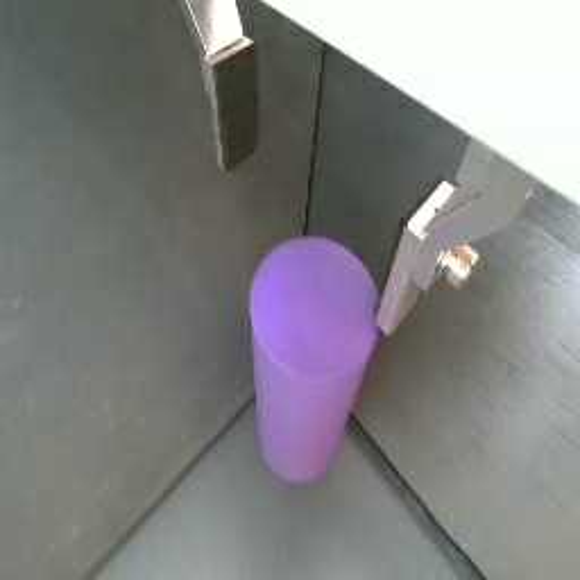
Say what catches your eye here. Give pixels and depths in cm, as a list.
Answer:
- small purple cylinder [306,363]: 12.4 cm

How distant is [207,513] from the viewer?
19.3 cm

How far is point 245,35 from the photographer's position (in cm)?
19.9

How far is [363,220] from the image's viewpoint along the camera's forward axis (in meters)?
0.211

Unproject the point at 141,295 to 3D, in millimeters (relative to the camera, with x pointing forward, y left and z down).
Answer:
(178, 71, 1)

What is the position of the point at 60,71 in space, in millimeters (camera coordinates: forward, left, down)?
(154, 98, -73)

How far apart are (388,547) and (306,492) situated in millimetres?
48

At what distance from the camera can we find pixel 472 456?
0.585 feet

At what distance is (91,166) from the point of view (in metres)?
0.163

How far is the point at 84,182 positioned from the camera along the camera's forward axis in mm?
162

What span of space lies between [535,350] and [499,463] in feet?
0.148

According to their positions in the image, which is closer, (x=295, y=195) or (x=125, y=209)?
(x=125, y=209)

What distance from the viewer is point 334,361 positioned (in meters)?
0.125

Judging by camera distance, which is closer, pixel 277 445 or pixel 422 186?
pixel 277 445

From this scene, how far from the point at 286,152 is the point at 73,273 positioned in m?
0.127

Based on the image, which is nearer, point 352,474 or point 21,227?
point 21,227

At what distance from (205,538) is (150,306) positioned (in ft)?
0.318

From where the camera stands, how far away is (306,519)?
0.194m
